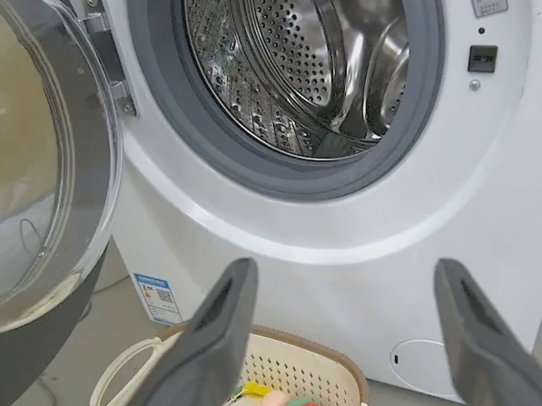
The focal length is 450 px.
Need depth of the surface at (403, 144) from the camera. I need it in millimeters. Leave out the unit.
435
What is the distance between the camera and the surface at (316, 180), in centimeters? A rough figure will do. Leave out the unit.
51
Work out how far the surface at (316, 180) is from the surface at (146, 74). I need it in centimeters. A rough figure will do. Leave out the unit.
23
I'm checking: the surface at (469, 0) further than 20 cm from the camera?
Yes
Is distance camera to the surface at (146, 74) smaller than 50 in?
Yes
